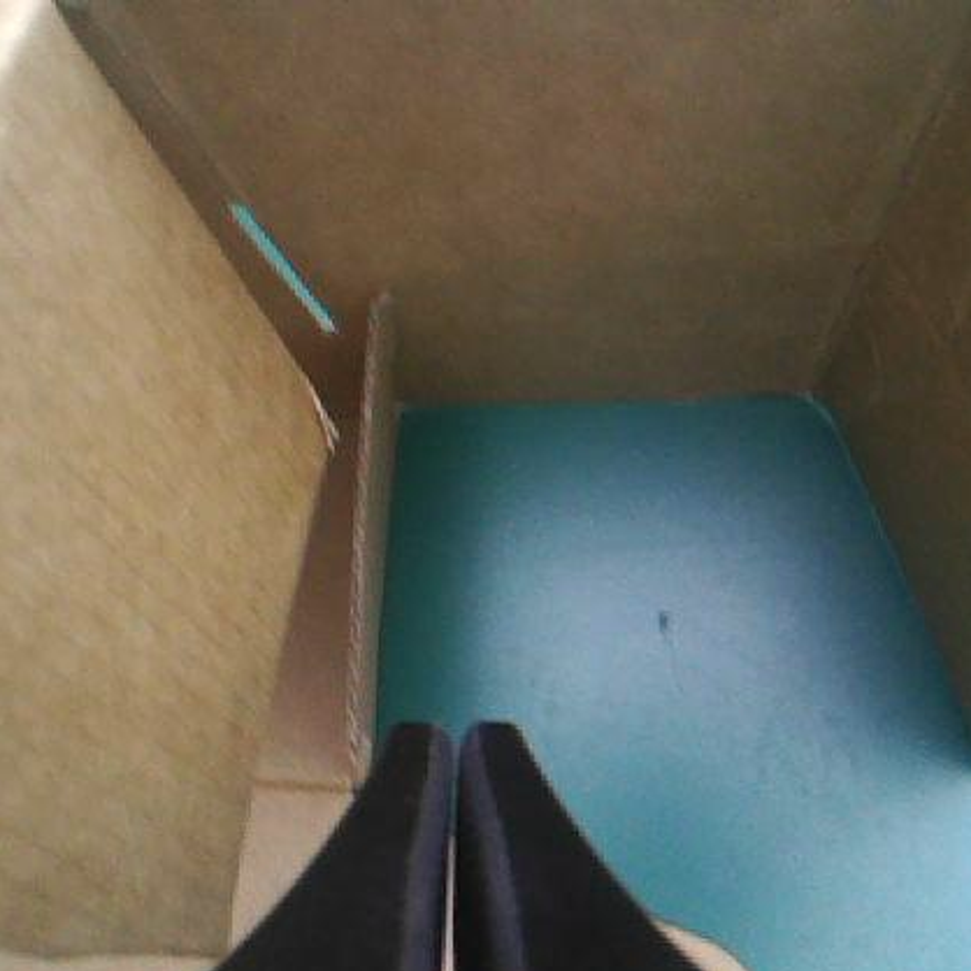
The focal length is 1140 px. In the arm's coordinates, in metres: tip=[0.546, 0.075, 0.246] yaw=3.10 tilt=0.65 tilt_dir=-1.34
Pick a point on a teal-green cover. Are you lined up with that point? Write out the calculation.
Teal-green cover: at (651, 605)
Where the gripper would land if lowered straight down: (571, 812)
Offset right in the picture ≈ 0.020 m
Offset up in the picture ≈ 0.050 m
Picture right, in the arm's axes = (cos(yaw), sin(yaw)) = (cos(3.10), sin(3.10)) = (-0.999, 0.042)
Picture up, in the arm's axes = (-sin(yaw), cos(yaw)) = (-0.042, -0.999)
Move = offset right · picture right + offset up · picture up = 0.020 · (-0.999, 0.042) + 0.050 · (-0.042, -0.999) = (-0.022, -0.049) m
Target = tip + move = (0.546, 0.075) + (-0.022, -0.049) = (0.524, 0.026) m
Distance to move = √((-0.022)² + (-0.049)²) = 0.054 m
Lined up (within 0.02 m)? 0.054 ≥ 0.02, so no
